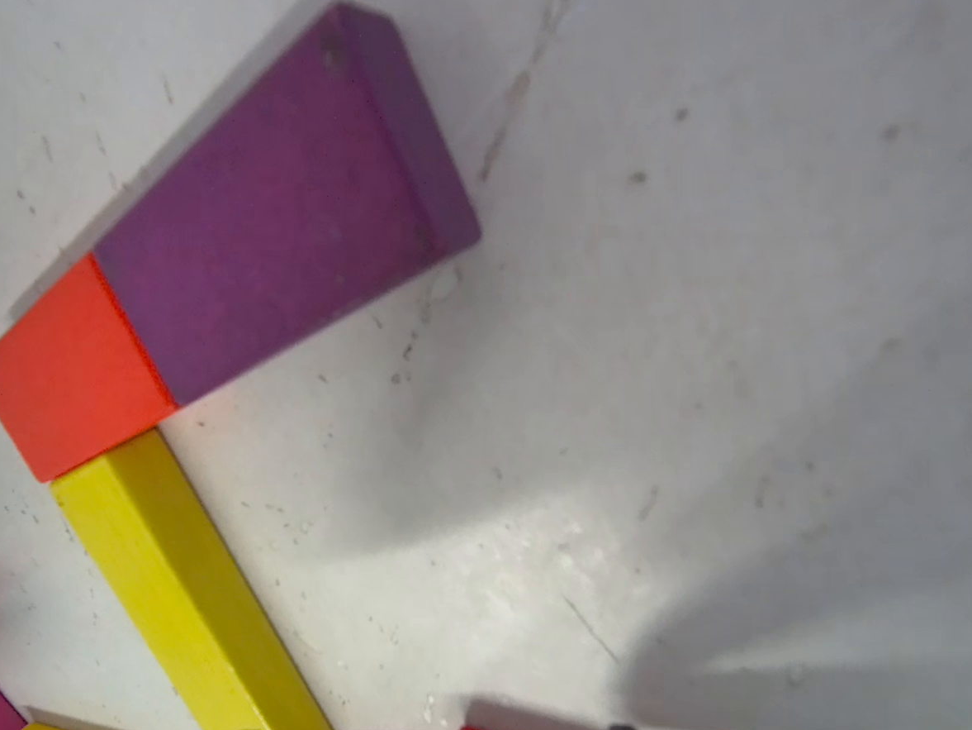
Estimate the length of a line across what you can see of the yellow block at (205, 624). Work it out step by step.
Actual span: about 3.0 cm
Endpoints: (154, 654), (254, 596)
Span in pixels = sqrt((254 - 154)^2 + (654 - 596)^2) = 116 px
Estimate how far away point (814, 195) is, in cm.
6.2
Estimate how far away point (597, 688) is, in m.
0.103
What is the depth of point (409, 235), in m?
0.068
